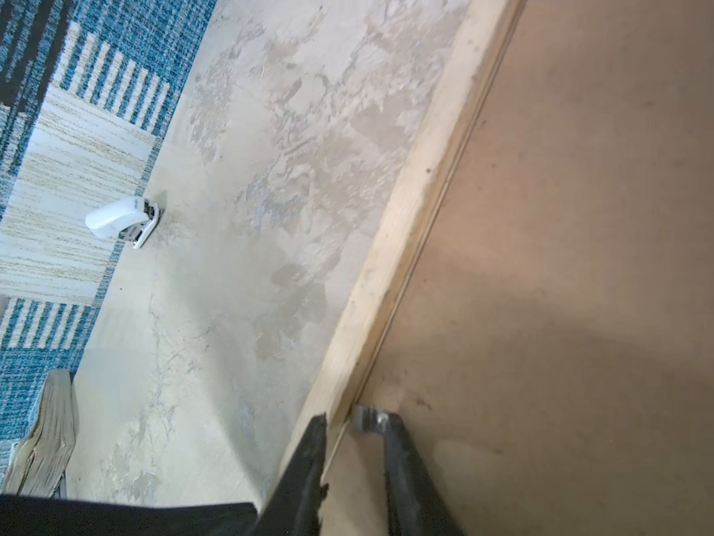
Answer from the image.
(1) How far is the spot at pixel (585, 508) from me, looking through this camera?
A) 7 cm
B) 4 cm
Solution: A
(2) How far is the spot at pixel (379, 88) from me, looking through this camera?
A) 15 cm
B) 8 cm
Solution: A
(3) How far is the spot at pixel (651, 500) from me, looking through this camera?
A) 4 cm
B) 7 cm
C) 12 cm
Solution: B
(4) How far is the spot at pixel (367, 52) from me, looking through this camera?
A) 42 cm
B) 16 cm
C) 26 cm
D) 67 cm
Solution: B
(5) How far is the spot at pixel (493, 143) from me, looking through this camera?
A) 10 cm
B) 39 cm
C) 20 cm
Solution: A
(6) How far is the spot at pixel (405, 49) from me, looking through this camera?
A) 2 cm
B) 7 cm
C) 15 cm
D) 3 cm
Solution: C
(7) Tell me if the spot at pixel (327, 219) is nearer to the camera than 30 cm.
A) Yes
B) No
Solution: A
